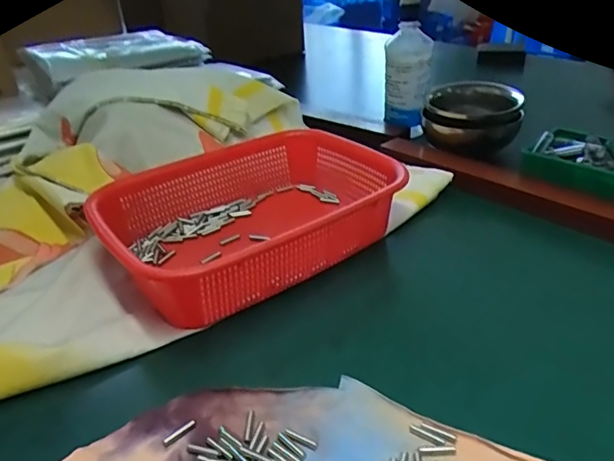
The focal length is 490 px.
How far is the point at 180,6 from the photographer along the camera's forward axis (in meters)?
1.061

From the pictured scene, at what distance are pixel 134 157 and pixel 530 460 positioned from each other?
0.472 m

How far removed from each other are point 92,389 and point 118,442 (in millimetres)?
64

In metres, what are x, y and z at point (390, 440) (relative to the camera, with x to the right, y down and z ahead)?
(0.053, 0.134, 0.316)

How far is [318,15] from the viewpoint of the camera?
2.232 m

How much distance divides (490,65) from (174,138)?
0.726m

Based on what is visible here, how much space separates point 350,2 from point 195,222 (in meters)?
2.095

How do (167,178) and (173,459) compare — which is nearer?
(173,459)

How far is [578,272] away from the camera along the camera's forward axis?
0.557m

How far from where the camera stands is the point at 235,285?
0.403 meters

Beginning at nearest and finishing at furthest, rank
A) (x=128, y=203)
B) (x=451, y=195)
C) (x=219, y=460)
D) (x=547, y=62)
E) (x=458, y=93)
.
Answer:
1. (x=219, y=460)
2. (x=128, y=203)
3. (x=451, y=195)
4. (x=458, y=93)
5. (x=547, y=62)

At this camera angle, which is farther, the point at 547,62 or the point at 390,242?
the point at 547,62

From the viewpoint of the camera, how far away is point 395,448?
0.310 m

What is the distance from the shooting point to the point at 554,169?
543mm

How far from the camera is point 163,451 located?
1.058 feet

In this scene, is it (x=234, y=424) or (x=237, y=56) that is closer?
(x=234, y=424)

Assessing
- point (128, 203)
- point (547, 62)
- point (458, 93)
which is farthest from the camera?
point (547, 62)

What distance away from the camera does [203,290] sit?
38.4 centimetres

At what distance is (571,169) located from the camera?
530mm

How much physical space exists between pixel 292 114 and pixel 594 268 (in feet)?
1.411

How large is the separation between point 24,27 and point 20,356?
0.366 metres

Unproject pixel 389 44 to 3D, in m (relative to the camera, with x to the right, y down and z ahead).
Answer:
(0.113, -0.255, 0.676)

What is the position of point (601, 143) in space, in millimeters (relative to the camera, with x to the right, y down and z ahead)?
(332, -98, 555)
